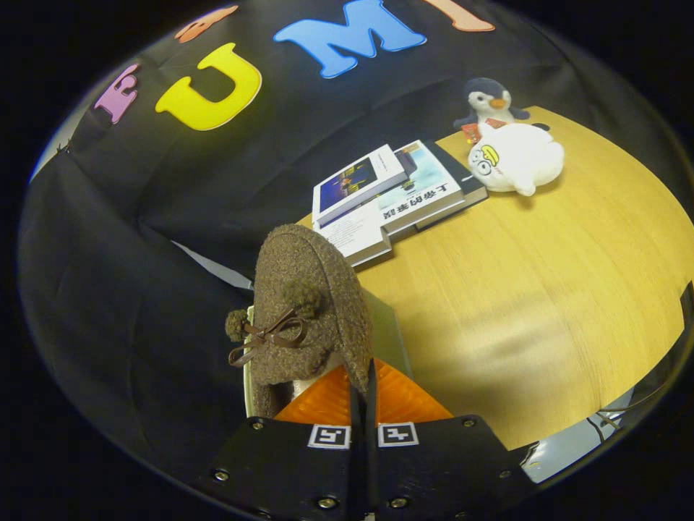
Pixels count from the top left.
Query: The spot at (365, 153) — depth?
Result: Looking through the camera, the spot at (365, 153) is about 70.5 cm away.
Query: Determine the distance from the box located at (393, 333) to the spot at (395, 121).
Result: In the real scene, the box located at (393, 333) and the spot at (395, 121) are separated by 68.6 cm, point to point.
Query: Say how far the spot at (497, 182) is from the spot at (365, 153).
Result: A string stretched from the spot at (497, 182) to the spot at (365, 153) would measure 47.9 cm.
